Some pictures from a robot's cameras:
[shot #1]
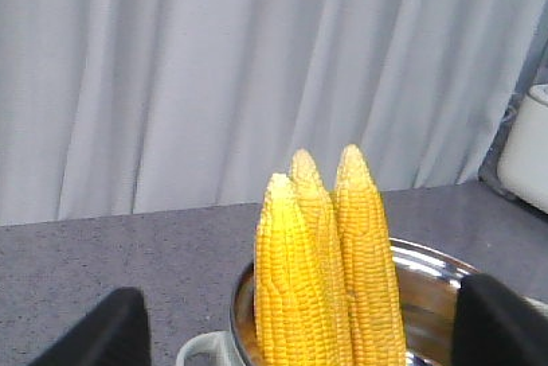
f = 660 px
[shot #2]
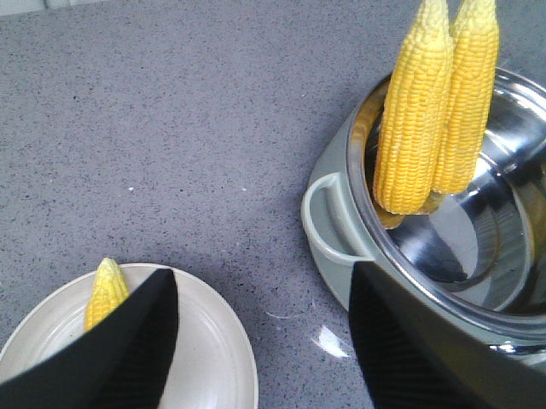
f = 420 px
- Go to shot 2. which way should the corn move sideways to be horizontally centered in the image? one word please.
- left
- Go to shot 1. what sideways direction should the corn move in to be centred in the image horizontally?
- left
